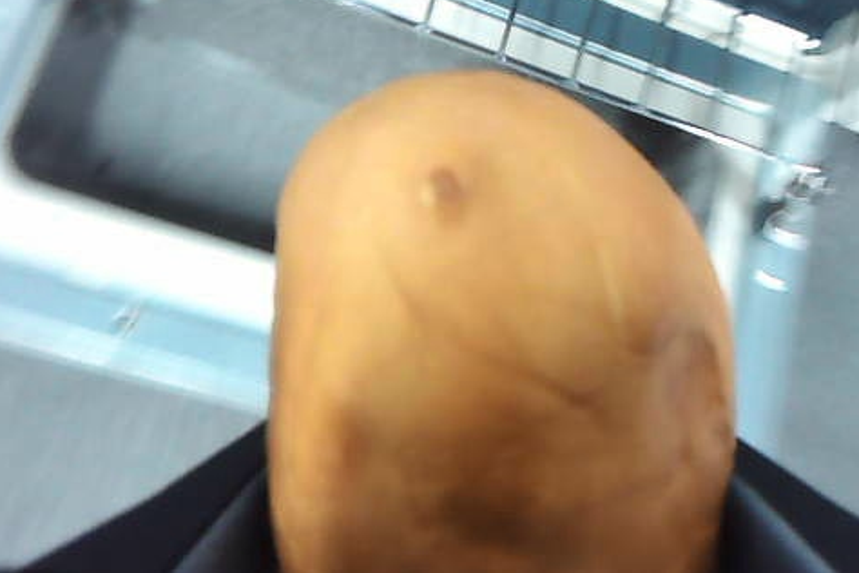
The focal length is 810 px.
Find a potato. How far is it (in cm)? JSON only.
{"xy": [497, 376], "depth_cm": 7.8}
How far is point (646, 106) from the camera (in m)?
0.32
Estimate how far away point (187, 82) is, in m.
0.29
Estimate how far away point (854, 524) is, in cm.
9.3
